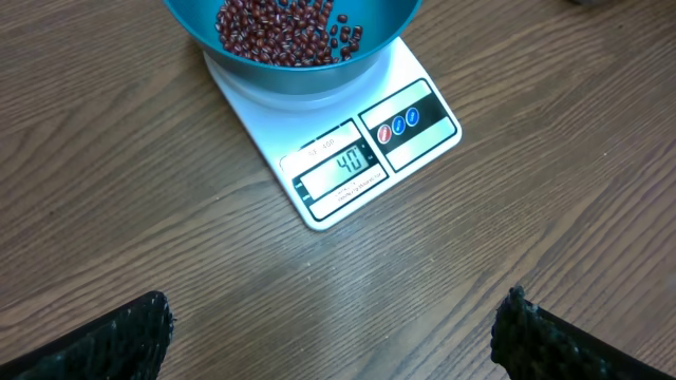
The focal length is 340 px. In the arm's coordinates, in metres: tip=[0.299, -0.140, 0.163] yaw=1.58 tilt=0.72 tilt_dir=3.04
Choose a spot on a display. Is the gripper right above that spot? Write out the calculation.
Display: pixel (340, 167)
Spot straight below the gripper: (316, 292)
Offset right in the image ≈ 0.016 m
Offset up in the image ≈ 0.094 m
Image right, in the arm's axes = (cos(yaw), sin(yaw)) = (cos(1.58), sin(1.58)) = (-0.009, 1.000)
Image up, in the arm's axes = (-sin(yaw), cos(yaw)) = (-1.000, -0.009)
Move = offset right × image right + offset up × image up = 0.016 × (-0.009, 1.000) + 0.094 × (-1.000, -0.009) = (-0.094, 0.015) m
New position = tip + move = (0.299, -0.140) + (-0.094, 0.015) = (0.205, -0.125) m
Length of the move = √((-0.094)² + 0.015²) = 0.095 m
Lined up (within 0.02 m)? 0.095 ≥ 0.02, so no
